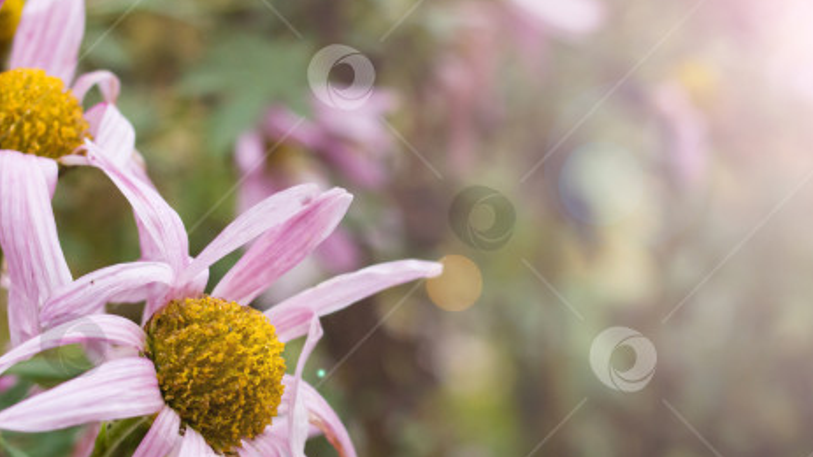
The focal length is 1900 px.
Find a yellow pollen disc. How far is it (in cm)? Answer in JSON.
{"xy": [218, 368], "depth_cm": 23.3}
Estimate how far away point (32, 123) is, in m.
0.243
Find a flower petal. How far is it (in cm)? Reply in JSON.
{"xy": [27, 234], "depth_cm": 22.5}
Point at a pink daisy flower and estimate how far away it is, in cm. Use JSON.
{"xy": [204, 380], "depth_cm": 23.2}
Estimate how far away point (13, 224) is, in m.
0.225
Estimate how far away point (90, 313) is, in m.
0.224
